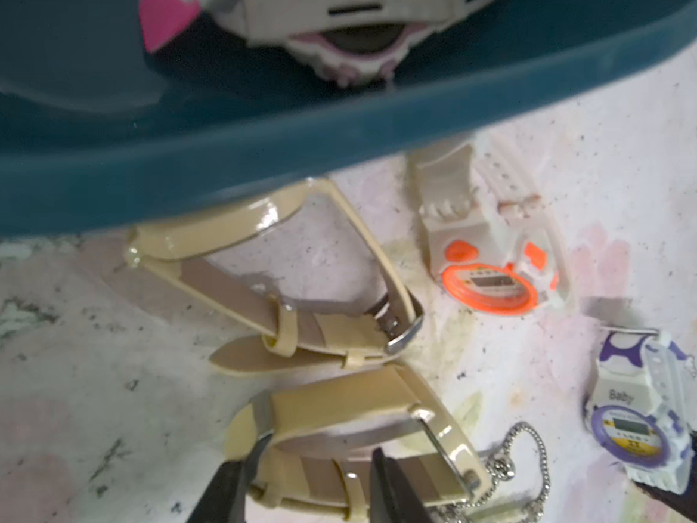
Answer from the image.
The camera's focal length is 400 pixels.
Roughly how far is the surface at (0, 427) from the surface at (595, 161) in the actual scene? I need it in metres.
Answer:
0.206 m
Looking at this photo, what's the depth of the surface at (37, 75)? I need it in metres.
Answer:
0.071 m
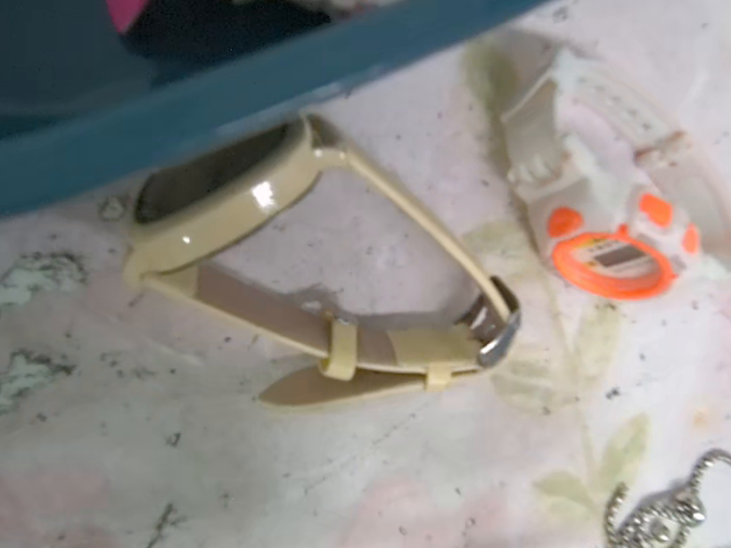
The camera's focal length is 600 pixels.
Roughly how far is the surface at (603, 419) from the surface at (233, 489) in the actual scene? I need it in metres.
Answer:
0.095 m
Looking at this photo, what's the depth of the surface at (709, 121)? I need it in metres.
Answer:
0.155 m
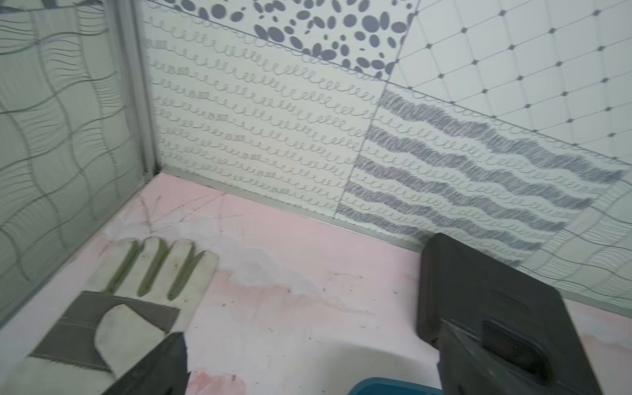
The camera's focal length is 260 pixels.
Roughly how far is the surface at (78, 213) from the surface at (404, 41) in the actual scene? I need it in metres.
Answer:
0.541 m
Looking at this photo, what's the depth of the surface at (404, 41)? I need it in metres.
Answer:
0.362 m
